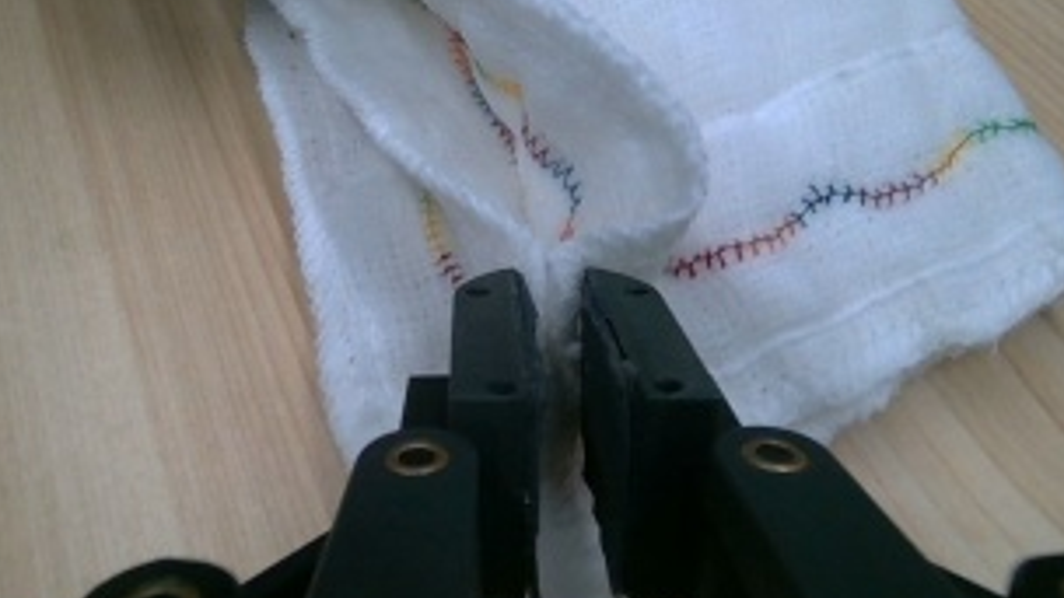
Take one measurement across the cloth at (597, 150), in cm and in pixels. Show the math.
Actual size ≈ 13.3 cm
Endpoints: (286, 162), (1041, 134)
Size in pixels = √((1041 - 286)² + (162 - 134)²) = 756 px
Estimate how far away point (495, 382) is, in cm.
7.6
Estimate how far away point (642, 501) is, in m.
0.074
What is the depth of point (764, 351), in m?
0.119
